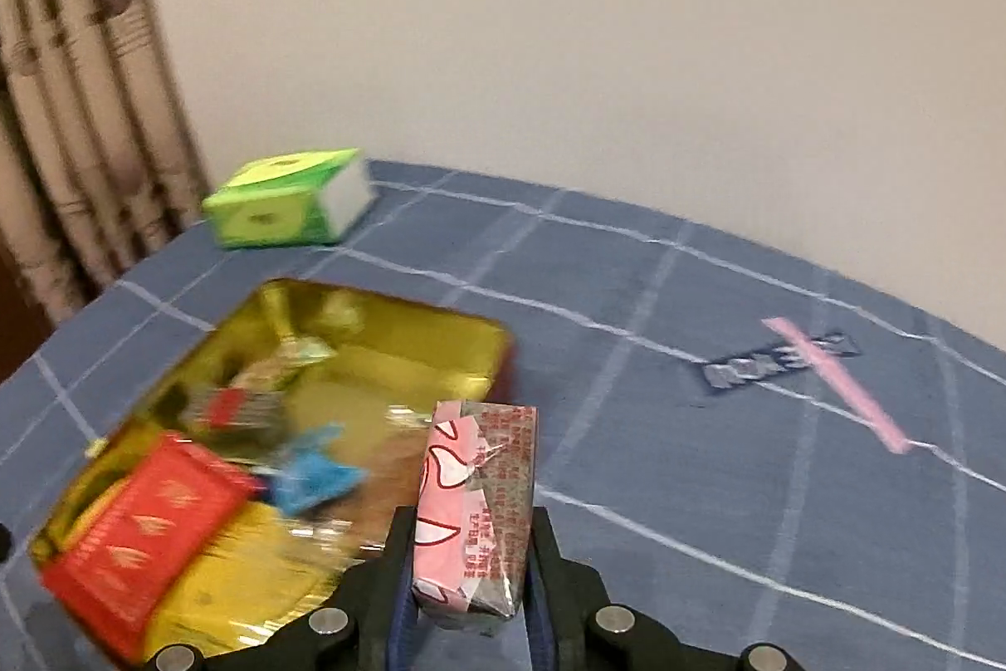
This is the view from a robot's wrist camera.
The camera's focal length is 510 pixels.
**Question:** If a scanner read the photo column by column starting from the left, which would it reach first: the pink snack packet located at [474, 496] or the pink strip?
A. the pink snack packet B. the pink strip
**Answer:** A

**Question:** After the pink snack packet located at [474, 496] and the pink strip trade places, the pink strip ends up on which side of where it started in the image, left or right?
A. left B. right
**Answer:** A

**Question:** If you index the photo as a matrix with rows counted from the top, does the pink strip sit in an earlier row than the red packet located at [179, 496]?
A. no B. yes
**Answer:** B

